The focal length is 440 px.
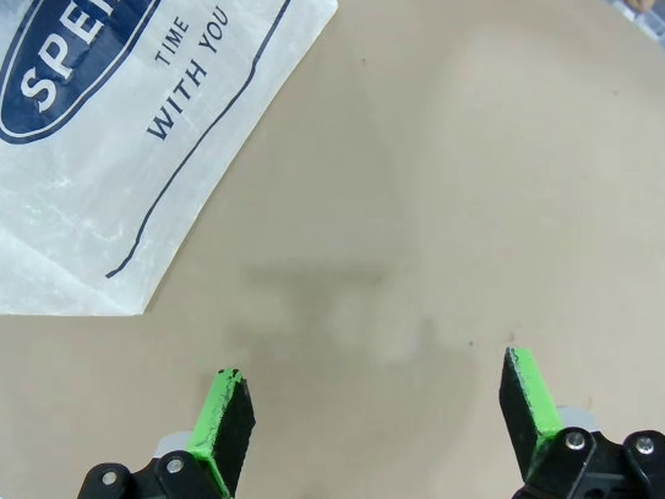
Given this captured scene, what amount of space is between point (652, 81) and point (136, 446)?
0.48 meters

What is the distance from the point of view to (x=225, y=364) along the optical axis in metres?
0.24

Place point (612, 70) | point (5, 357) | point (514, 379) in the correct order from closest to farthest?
point (514, 379) → point (5, 357) → point (612, 70)

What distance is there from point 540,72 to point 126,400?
1.157ft

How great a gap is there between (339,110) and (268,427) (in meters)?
0.19

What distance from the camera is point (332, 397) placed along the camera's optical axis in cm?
24.4

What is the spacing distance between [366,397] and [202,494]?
0.18 meters

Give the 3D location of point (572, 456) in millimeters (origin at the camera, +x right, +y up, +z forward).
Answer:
(52, -44, 79)

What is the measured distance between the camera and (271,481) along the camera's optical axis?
23.5 centimetres

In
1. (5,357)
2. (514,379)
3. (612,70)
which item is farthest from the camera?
(612,70)

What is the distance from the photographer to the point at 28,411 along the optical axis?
0.23 metres

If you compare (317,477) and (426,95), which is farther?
(426,95)

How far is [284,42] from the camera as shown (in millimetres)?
237

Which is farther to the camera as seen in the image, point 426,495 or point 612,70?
point 612,70

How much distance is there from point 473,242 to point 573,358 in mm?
105

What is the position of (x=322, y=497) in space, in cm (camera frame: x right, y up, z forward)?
(-0.5, -14.6, 23.6)

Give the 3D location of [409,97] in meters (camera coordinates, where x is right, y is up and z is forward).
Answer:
(0.049, 0.097, 0.272)

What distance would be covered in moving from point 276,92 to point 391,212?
0.10m

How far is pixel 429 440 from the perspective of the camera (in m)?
0.24

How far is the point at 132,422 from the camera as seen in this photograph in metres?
0.23

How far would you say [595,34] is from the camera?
296 mm

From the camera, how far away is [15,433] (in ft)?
0.73

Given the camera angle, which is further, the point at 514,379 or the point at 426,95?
the point at 426,95
